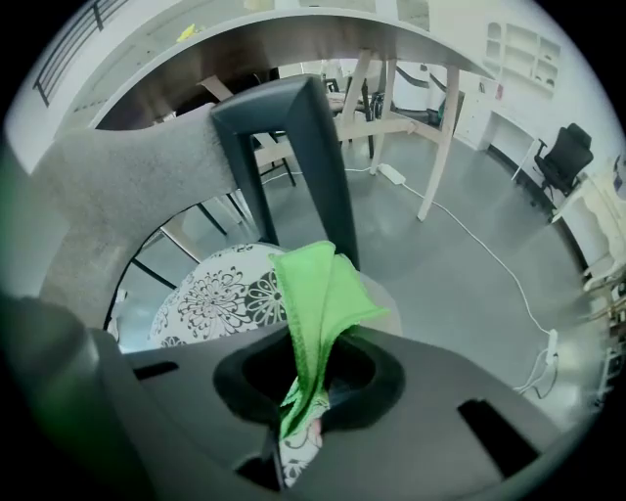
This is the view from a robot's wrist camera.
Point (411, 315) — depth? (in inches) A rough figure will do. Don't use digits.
eighteen inches
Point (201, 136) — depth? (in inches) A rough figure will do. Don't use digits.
four inches
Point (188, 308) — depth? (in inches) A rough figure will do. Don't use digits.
seven inches
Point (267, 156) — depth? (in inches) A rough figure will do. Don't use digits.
eighteen inches
